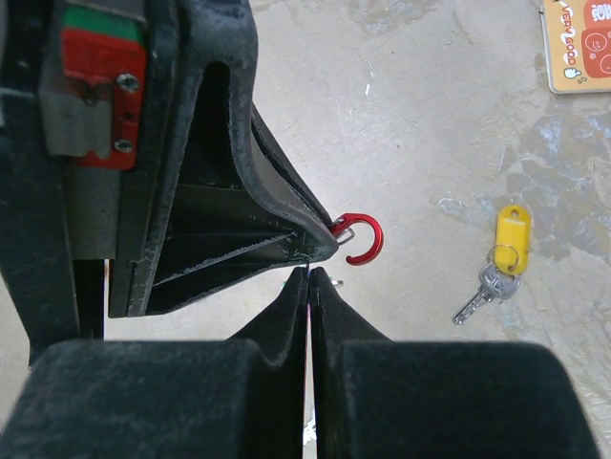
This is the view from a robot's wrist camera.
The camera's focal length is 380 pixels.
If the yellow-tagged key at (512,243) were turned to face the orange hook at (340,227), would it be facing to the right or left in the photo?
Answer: Left
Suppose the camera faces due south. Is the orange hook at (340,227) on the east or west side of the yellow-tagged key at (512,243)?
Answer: East
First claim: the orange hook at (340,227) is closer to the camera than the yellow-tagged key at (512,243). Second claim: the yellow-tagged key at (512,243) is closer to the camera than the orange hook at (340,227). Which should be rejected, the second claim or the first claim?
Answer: The second claim
